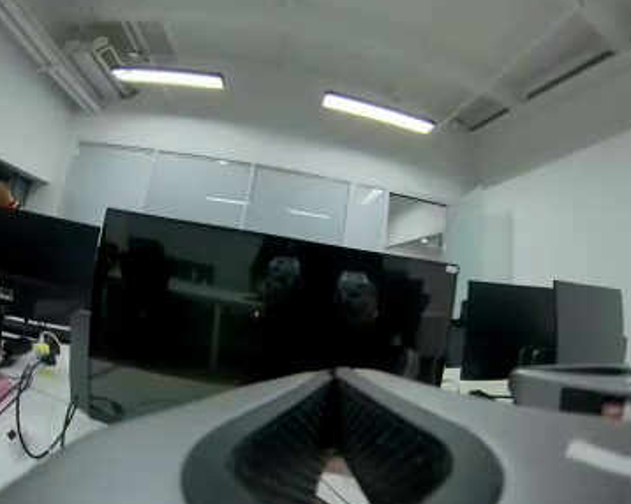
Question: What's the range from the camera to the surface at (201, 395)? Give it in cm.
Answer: 36.7

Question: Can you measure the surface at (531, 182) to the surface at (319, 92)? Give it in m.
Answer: 2.634

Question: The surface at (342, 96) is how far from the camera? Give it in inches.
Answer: 85.3

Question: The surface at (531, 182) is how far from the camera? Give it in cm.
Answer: 230.4

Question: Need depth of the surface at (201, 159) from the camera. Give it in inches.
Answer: 106.0

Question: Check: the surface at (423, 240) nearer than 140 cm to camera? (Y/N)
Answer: N

